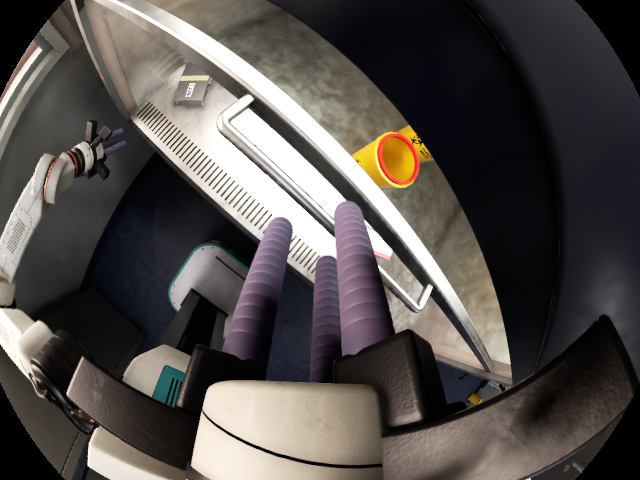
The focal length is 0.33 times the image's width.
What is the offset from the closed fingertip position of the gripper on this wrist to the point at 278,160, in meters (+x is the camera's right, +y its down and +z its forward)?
(-0.119, -0.225, 0.434)

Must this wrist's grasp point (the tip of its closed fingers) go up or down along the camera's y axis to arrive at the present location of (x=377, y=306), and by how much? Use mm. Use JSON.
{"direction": "down", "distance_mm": 26}

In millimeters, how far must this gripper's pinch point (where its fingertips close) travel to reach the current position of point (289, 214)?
476

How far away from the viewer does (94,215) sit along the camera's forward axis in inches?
27.90

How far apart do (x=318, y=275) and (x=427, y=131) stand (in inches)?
3.99

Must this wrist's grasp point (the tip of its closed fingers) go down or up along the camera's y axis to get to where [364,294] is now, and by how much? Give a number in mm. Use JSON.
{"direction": "down", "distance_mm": 23}

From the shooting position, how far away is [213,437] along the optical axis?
0.03 metres

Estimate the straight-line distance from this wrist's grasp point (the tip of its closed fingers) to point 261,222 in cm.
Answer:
47.0

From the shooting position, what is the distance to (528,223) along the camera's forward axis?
0.183 feet

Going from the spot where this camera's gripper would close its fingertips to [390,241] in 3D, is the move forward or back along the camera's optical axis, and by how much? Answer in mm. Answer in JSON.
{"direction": "forward", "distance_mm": 39}

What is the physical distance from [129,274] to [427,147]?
1.72 meters

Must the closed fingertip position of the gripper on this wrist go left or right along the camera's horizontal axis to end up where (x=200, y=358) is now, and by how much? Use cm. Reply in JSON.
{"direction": "left", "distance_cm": 3.6}

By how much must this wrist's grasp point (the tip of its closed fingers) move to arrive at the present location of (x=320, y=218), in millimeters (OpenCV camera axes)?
(1, -9, 2)

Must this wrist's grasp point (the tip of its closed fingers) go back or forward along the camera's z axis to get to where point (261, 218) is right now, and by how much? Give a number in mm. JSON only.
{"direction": "forward", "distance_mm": 436}

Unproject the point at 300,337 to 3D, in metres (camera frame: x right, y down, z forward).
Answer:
(-0.154, 0.772, 1.545)

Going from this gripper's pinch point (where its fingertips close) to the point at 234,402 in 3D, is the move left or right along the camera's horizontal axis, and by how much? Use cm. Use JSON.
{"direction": "left", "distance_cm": 1.7}

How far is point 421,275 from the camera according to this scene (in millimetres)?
194

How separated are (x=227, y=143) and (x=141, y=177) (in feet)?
3.46

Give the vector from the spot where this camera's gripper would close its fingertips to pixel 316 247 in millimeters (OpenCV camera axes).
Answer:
(-10, 28, 503)

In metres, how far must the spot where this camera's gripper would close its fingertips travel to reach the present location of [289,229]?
0.03
